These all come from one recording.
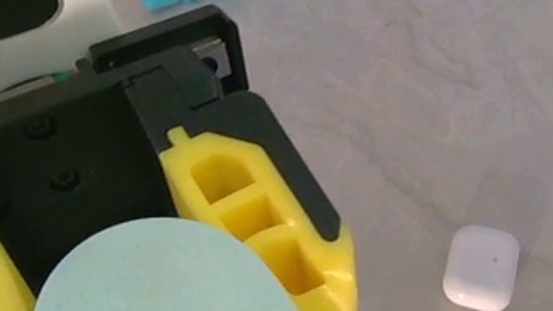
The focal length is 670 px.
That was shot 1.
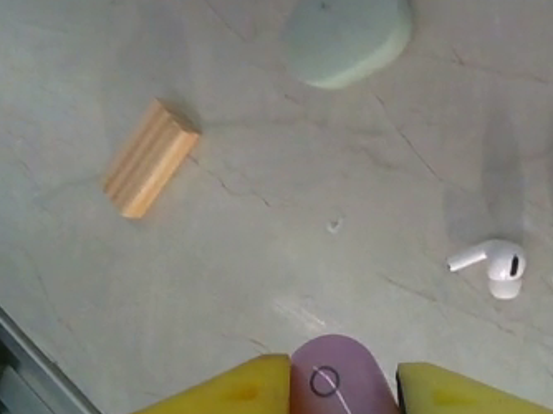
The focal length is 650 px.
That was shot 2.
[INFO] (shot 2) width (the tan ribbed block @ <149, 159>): 0.030 meters
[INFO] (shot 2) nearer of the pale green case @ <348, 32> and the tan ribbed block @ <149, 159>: the pale green case
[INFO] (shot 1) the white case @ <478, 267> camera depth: 0.429 meters
